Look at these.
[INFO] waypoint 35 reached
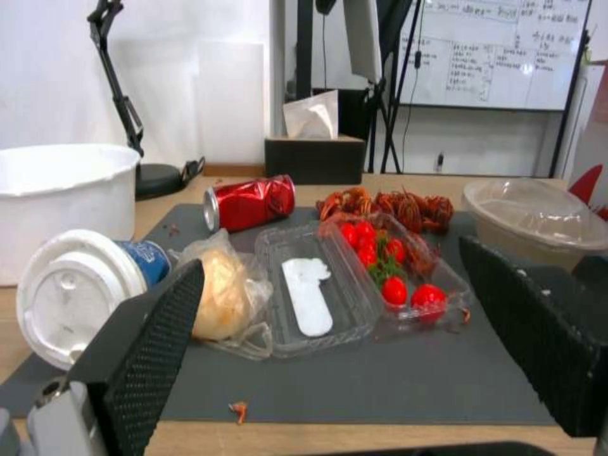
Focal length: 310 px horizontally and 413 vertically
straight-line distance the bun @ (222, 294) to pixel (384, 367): 15.0 centimeters
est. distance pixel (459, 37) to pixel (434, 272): 250.1 centimeters
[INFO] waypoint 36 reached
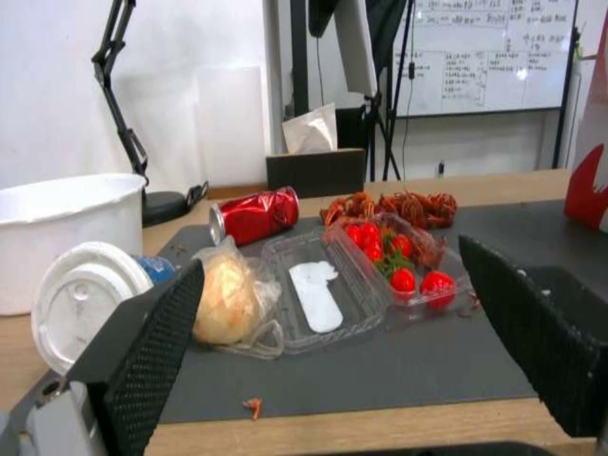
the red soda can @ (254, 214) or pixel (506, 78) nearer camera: The red soda can @ (254, 214)
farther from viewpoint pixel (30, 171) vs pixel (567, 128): Pixel (567, 128)
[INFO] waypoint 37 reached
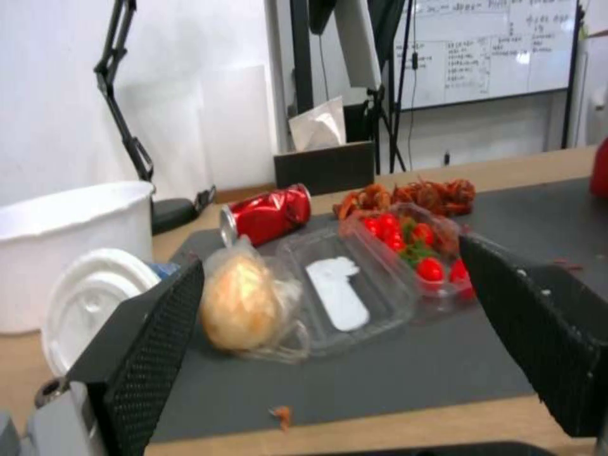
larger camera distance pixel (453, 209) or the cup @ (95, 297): Pixel (453, 209)
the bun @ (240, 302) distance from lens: 26.1 centimeters
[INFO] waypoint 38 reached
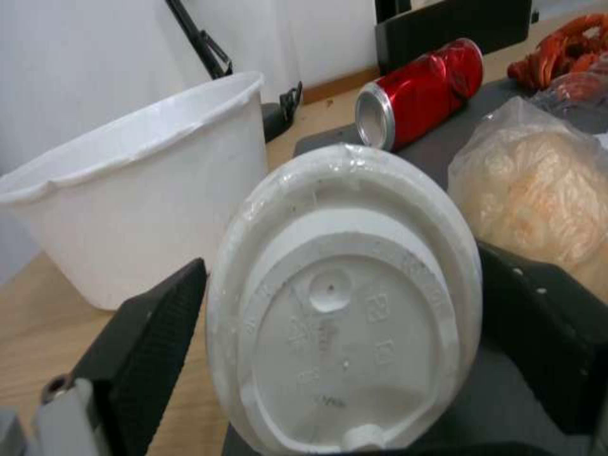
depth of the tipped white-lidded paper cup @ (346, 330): 8.9 centimeters
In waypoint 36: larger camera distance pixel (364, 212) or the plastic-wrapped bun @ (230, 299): Pixel (364, 212)
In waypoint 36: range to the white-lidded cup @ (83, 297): 23.7 centimeters
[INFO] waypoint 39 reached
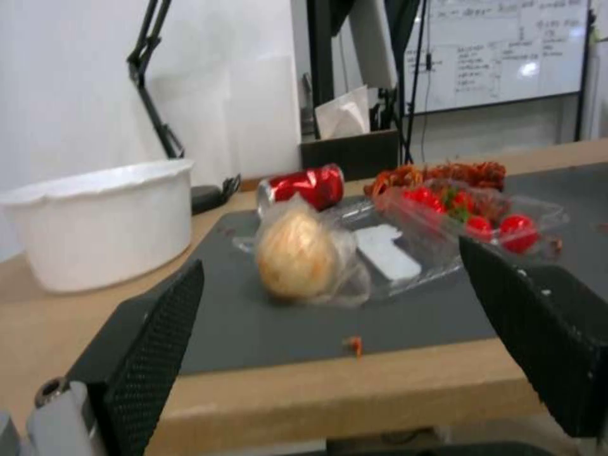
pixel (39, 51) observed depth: 53.2 centimeters
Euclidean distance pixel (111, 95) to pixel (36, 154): 15.3 centimeters
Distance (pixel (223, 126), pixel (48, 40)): 31.0 centimeters
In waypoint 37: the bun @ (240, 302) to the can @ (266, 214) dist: 22.3 centimeters
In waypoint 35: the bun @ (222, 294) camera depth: 27.8 centimeters
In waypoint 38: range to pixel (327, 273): 8.5 centimeters
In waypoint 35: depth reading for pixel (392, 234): 45.8 centimeters
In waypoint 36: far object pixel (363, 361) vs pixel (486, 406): Pixel (363, 361)
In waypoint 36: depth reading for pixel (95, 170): 80.0 centimeters
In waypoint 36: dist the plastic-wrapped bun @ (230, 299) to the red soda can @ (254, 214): 22.3 centimeters
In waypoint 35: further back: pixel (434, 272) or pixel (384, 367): Pixel (434, 272)
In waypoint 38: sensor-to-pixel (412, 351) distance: 9.0 centimeters
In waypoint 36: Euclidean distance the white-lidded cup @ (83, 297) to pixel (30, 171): 78.3 centimeters
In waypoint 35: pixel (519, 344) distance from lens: 8.8 centimeters
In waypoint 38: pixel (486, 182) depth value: 11.5 centimeters
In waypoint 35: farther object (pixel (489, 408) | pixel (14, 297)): Pixel (14, 297)
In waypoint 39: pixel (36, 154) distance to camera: 55.4 centimeters
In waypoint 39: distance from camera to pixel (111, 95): 57.0 centimeters
